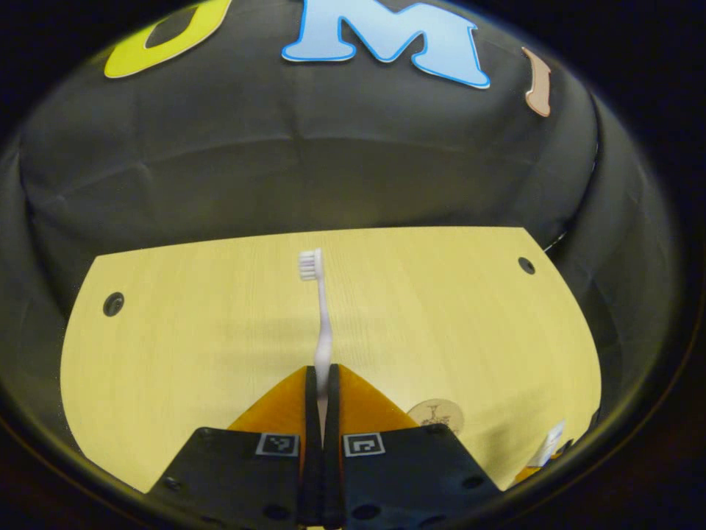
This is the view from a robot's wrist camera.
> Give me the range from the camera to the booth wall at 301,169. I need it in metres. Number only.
0.420
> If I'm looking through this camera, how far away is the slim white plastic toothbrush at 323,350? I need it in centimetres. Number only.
14.2
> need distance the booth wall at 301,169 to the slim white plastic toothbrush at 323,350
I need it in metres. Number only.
0.402
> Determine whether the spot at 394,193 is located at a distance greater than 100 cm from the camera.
No
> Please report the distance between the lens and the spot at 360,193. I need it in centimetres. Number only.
49.0
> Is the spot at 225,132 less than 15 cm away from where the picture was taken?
No
